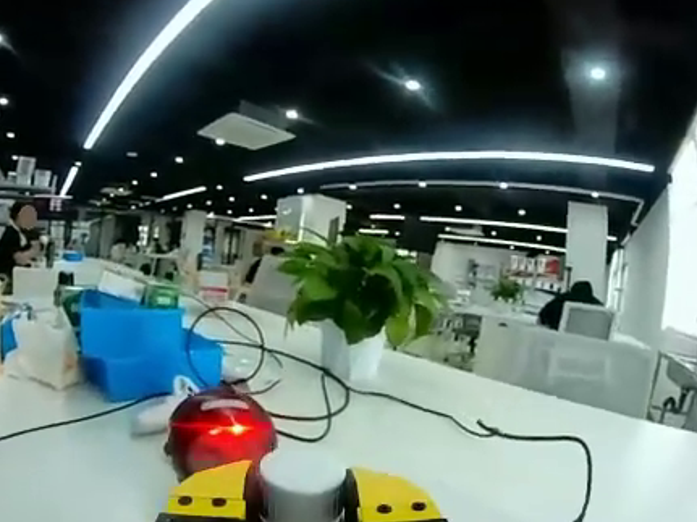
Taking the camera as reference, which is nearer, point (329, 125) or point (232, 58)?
point (232, 58)

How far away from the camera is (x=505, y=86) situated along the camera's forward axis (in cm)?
256.0

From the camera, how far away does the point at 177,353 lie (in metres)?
0.46

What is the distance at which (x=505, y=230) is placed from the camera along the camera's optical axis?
4.91 meters

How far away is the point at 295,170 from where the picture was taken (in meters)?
4.97

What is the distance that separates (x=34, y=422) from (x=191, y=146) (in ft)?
17.39

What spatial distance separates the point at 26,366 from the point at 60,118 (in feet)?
16.58

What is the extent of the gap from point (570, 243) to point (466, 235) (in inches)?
65.02

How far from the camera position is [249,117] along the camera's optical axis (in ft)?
11.66

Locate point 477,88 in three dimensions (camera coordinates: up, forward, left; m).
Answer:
(1.614, 2.711, -1.211)

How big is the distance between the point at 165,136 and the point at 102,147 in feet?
4.90

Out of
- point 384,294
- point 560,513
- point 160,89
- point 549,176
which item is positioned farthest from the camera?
point 549,176

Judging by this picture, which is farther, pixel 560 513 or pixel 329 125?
pixel 329 125

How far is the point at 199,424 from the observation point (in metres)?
0.20

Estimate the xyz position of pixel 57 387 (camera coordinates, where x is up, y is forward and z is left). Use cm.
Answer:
(-19.0, 37.5, 46.9)

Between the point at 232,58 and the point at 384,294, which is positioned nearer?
the point at 384,294

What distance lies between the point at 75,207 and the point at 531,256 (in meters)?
8.00

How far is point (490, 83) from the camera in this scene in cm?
258.6

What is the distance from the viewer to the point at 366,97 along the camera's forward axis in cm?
326.9

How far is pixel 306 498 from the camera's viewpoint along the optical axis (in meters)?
0.08

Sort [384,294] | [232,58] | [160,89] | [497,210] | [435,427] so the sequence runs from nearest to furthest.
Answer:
1. [435,427]
2. [384,294]
3. [232,58]
4. [160,89]
5. [497,210]

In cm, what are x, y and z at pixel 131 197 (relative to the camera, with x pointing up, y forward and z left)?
(124.0, 511.6, 376.9)

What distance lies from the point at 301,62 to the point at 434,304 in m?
2.90
